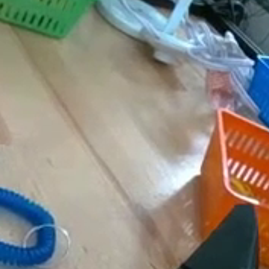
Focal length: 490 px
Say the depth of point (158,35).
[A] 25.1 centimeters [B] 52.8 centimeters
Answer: [B]
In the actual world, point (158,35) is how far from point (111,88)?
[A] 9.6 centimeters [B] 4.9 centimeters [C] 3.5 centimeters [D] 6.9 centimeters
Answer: [A]
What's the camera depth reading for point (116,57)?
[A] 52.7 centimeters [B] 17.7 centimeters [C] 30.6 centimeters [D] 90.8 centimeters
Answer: [A]
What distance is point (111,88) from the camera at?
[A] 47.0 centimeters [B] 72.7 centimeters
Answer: [A]
